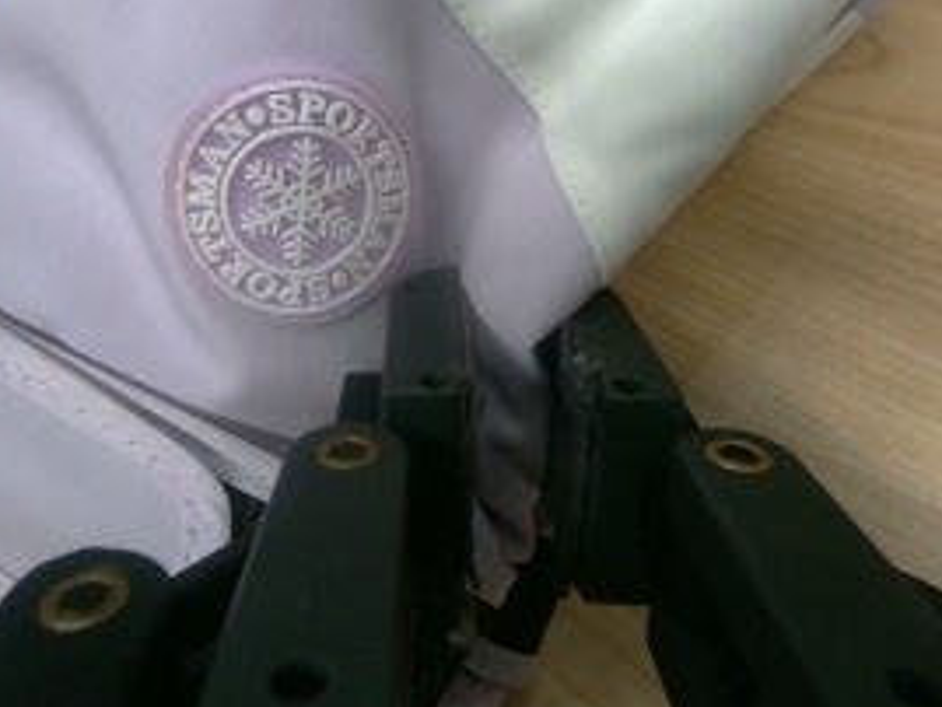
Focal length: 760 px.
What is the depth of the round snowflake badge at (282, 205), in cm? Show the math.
Actual span: about 2.6 cm
Edge pixels: (209, 279), (375, 113)
Span in pixels = sqrt((375 - 209)^2 + (279 - 113)^2) = 235 px
Distance from the camera = focal length * actual span / span in pixels = 760 * 2.6 / 235 = 8.4 cm
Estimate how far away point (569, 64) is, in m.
0.08
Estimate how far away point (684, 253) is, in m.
0.15
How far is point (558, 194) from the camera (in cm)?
8.4
